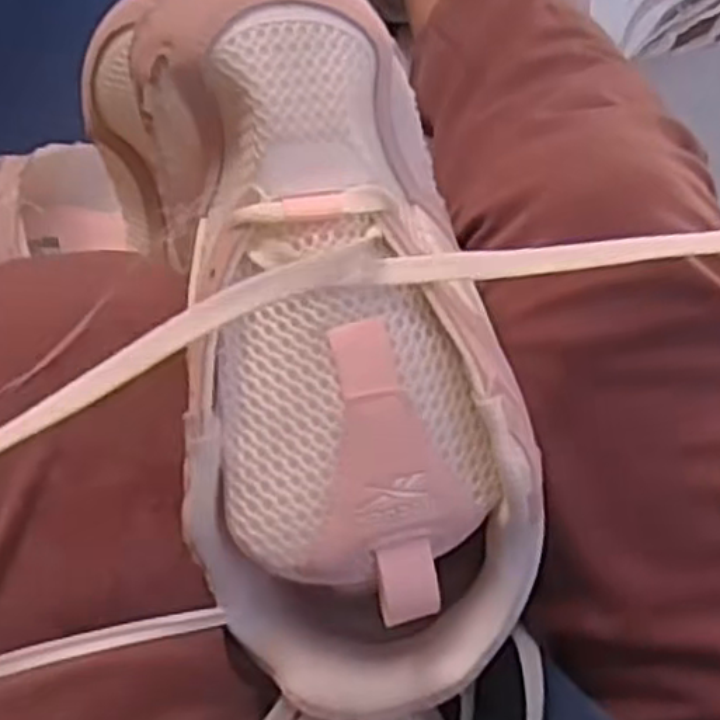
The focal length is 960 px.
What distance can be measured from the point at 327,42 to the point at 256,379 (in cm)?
9.7

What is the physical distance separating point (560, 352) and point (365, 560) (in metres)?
0.088

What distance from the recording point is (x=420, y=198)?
11.99 inches

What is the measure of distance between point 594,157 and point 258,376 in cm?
12.5

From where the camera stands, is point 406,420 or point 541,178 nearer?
point 406,420

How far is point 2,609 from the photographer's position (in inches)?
11.19

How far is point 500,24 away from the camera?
0.400 meters

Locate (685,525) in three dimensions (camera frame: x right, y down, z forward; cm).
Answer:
(9.3, 4.7, 27.2)

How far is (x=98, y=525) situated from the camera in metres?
0.284

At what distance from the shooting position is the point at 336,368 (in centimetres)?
25.6

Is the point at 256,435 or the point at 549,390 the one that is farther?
the point at 549,390

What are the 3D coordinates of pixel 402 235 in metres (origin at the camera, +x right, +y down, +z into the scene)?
(0.012, -0.035, 0.267)

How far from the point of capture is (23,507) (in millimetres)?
282

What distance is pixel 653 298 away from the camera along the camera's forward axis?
279 mm

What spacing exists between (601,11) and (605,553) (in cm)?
37.0

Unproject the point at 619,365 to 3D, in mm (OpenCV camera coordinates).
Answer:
(77, 2, 281)

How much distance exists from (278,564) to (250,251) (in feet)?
0.276

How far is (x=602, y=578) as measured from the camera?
0.284 metres

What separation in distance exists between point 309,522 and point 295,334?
50 mm

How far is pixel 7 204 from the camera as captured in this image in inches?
19.26

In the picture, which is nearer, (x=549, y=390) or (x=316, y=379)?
(x=316, y=379)
